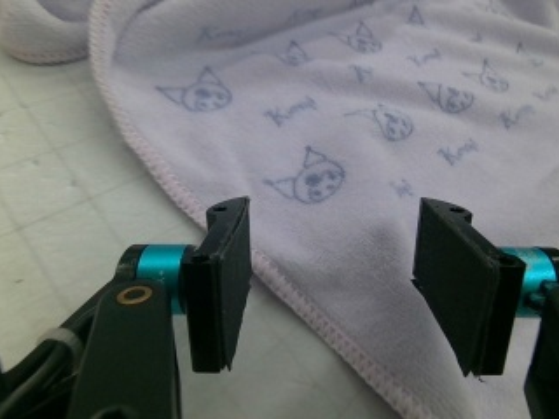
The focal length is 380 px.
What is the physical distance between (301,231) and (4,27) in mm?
133

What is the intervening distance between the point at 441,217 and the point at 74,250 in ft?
0.33

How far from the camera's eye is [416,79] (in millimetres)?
198

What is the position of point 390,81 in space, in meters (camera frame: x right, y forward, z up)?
(0.057, 0.190, 0.066)

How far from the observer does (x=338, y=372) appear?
9.8cm

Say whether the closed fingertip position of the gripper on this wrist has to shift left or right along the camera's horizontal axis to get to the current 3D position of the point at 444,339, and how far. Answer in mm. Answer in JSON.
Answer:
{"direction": "right", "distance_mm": 27}

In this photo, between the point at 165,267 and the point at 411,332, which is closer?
the point at 165,267

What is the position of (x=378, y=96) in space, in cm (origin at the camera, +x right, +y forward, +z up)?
(4.8, 18.1, 5.5)

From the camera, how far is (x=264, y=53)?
0.583ft

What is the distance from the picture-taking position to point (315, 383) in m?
0.10

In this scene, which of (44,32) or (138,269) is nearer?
(138,269)

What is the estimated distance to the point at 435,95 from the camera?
197 mm

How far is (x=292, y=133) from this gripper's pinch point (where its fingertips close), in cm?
5.4

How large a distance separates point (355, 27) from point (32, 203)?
180 millimetres

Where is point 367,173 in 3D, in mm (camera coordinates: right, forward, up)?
(34, 145, 14)

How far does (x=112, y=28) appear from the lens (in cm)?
13.9

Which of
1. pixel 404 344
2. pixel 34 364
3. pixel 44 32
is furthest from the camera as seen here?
pixel 44 32

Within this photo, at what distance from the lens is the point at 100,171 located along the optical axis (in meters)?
0.13

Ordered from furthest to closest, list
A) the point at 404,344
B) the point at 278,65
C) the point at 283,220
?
the point at 278,65 → the point at 283,220 → the point at 404,344

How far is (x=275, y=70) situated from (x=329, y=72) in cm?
2.7

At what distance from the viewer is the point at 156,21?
0.15 m

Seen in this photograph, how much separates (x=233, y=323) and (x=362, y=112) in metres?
0.13

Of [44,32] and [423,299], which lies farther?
[44,32]

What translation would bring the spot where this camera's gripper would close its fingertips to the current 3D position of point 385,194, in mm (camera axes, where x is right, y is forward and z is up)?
(24, 27, 12)

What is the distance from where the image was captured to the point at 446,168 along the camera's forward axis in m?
0.17

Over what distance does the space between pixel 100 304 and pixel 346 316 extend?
58 mm

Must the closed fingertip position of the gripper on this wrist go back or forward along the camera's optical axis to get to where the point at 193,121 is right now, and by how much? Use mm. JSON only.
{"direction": "forward", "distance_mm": 27}
